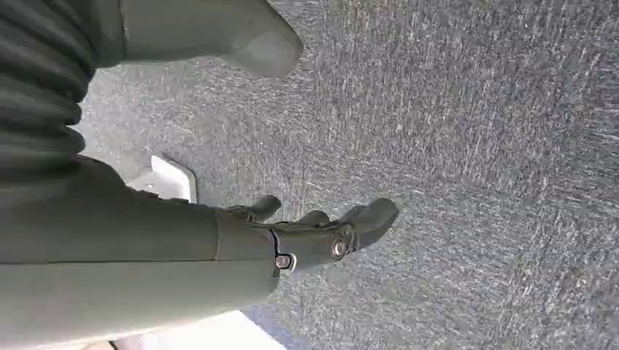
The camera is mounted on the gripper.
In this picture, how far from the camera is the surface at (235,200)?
Approximately 1044 millimetres.
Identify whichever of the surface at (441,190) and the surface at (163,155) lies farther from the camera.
The surface at (163,155).
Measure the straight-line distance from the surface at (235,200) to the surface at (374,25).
Approximately 685 millimetres.
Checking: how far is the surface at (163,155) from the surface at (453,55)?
Approximately 1095 millimetres.
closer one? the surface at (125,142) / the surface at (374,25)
The surface at (374,25).
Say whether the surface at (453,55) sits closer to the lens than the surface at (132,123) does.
Yes.
